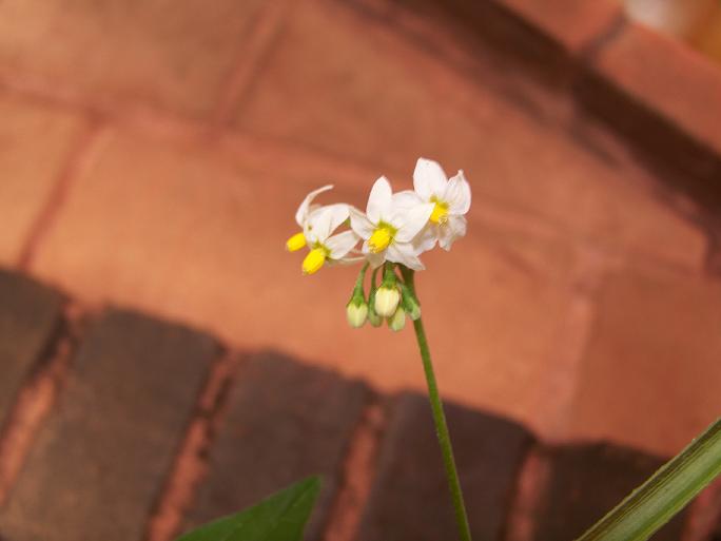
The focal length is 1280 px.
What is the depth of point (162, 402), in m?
0.212
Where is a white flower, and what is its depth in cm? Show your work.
Pixel: (442, 201)
Edges: (431, 160), (444, 249)
Apparent span = √((444 - 431)² + (249 - 160)²) = 90 px
Real span ≈ 1.0 cm
Distance = focal length × real span / apparent span = 1280 × 1.0 / 90 = 14.2 cm
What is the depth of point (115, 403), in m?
0.212
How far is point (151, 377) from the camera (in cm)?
21.4
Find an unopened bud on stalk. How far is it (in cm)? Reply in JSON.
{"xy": [387, 293], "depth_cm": 14.0}
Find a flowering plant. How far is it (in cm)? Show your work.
Pixel: (393, 253)
Edges: (374, 184), (463, 538)
Apparent span = √((463 - 374)² + (538 - 184)²) = 365 px
Real span ≈ 4.1 cm
Distance = focal length × real span / apparent span = 1280 × 4.1 / 365 = 14.4 cm
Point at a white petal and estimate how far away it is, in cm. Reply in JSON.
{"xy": [380, 200], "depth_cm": 14.1}
